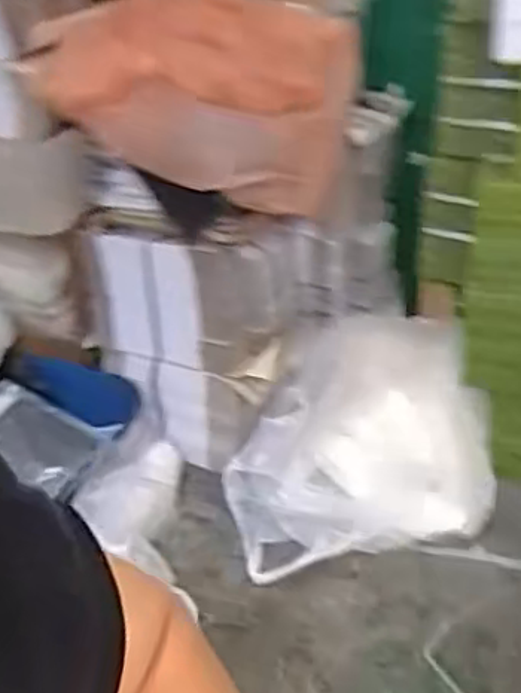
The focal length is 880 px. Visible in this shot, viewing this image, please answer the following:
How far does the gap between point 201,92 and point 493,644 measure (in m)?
1.167

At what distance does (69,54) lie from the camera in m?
1.791

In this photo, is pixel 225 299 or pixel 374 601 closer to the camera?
pixel 374 601

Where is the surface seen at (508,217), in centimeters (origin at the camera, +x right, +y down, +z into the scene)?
(49.9, -25.9, 176.0)

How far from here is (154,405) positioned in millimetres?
2010

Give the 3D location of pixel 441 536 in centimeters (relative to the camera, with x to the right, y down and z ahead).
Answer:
(36.1, 37.7, 175.7)

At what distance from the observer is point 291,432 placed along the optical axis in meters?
1.861

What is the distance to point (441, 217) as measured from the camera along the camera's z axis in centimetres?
209.3

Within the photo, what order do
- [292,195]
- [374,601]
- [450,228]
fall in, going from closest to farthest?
1. [374,601]
2. [292,195]
3. [450,228]

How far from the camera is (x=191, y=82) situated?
1716 mm

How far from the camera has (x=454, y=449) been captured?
1.833 metres

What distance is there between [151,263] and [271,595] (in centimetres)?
72.6

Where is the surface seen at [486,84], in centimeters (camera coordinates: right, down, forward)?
(48.7, -56.7, 188.1)

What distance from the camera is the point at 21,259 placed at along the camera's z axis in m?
2.260

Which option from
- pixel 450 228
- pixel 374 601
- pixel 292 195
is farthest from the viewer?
pixel 450 228

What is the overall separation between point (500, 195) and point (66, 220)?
0.928 meters

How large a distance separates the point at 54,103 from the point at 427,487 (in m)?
1.109

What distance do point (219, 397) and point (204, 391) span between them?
1.64 inches

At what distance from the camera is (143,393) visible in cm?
202.0

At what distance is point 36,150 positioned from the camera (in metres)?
1.934

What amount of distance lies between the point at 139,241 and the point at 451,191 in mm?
738

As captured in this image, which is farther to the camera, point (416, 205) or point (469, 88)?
point (416, 205)
